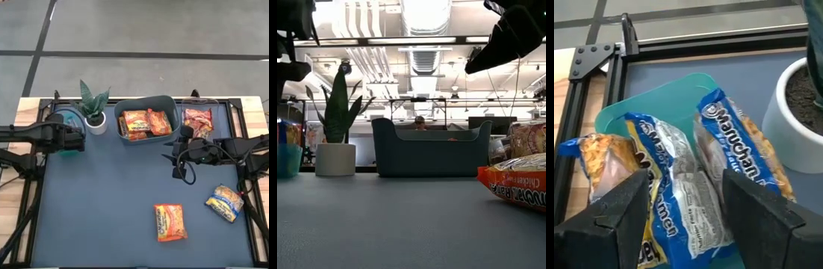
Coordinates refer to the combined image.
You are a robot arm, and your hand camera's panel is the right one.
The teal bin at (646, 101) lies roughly 155mm from the fingertips.
